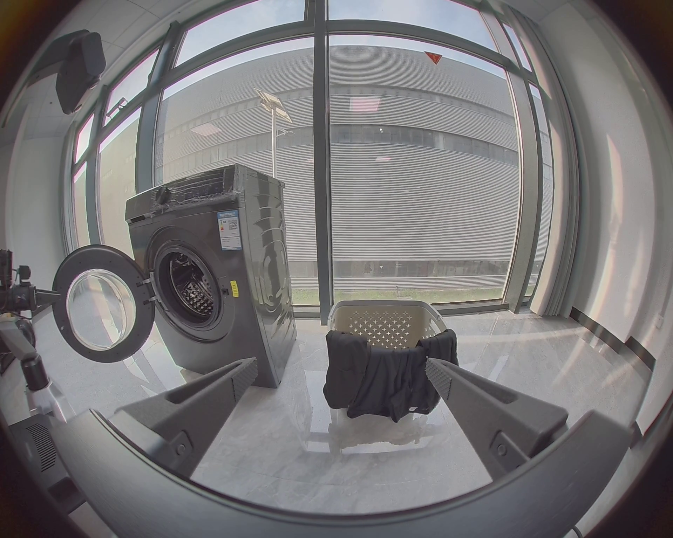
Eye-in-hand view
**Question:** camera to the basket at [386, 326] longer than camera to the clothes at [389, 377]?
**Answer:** Yes.

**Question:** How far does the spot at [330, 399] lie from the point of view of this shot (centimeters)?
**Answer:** Approximately 46.9 centimeters.

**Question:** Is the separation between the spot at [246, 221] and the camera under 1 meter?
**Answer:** Yes.

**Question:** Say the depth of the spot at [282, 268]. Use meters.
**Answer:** Approximately 0.782 meters.

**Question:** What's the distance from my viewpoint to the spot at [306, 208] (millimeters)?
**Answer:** Approximately 1057 millimeters.

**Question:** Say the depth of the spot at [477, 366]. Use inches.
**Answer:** Approximately 27.3 inches.

